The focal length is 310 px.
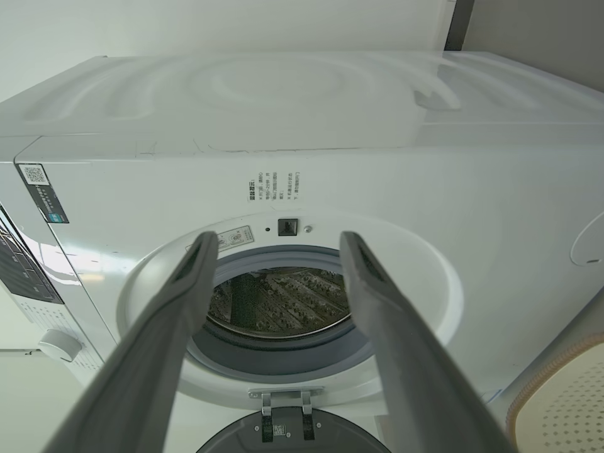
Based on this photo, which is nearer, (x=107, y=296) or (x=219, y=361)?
(x=107, y=296)

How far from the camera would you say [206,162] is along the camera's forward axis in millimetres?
261

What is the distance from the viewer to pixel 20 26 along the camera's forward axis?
590mm

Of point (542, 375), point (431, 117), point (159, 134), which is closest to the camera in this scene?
point (159, 134)

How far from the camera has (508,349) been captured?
1.774 feet

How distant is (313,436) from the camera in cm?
55.3

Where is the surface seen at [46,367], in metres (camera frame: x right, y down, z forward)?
(-1.073, 0.594, 1.184)

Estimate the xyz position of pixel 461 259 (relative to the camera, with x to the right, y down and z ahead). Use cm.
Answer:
(18.4, 3.8, 37.6)

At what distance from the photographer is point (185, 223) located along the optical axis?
0.298m

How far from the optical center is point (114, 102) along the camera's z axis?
14.10 inches

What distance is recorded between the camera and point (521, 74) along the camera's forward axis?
1.782ft

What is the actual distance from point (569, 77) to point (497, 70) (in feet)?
0.351

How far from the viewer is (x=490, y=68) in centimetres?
57.2

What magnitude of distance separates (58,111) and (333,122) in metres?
0.310

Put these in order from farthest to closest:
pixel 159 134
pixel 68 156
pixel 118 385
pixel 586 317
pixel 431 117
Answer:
pixel 586 317 > pixel 431 117 > pixel 159 134 > pixel 68 156 > pixel 118 385

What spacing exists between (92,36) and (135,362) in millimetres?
845

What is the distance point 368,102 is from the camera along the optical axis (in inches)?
15.01

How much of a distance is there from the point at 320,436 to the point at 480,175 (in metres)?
0.510

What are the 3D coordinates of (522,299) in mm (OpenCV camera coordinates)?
(302, 100, 446)

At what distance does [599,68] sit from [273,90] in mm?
487

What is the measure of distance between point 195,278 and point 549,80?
65.1 centimetres

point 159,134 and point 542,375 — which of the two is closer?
point 159,134

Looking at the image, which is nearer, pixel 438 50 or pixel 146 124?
pixel 146 124
